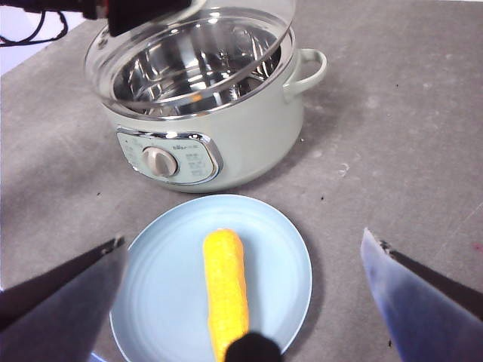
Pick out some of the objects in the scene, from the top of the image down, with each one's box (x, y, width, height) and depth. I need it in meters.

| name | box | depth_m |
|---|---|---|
| white electric pot | [104, 32, 223, 160] | 0.361 |
| light blue plate | [110, 195, 202, 167] | 0.341 |
| yellow corn cob | [203, 229, 46, 133] | 0.333 |

